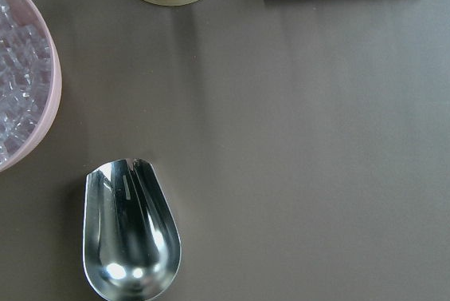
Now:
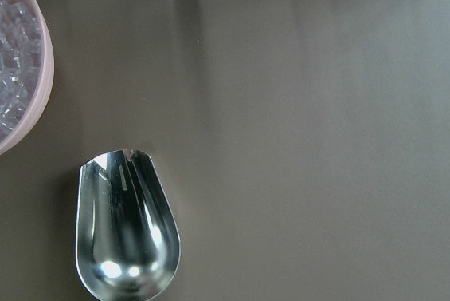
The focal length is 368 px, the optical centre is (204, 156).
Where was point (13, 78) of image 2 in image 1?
[24, 94]
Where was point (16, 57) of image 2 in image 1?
[26, 75]
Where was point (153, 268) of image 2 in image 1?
[156, 269]
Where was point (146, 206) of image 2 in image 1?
[148, 211]
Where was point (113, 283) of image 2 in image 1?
[118, 284]
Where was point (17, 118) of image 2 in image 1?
[29, 131]
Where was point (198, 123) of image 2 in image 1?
[196, 132]
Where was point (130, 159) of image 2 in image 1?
[132, 168]
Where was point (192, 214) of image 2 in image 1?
[191, 218]
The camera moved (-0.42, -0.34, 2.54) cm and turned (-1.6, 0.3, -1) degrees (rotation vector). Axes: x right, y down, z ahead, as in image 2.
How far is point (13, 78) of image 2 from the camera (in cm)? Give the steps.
Match in image 1: (24, 94)
Lens distortion: small
Without the rotation = (24, 94) rotated by (1.6, -0.3, 1) degrees = (22, 80)
Shift in x = 22 - 13 = 9 px, too small to triangulate
Depth ≈ 32.6 cm
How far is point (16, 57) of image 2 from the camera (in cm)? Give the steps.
Match in image 1: (26, 75)
Lens distortion: small
Without the rotation = (26, 75) rotated by (1.6, -0.3, 1) degrees = (24, 61)
Shift in x = 24 - 16 = 8 px, too small to triangulate
Depth ≈ 32.9 cm
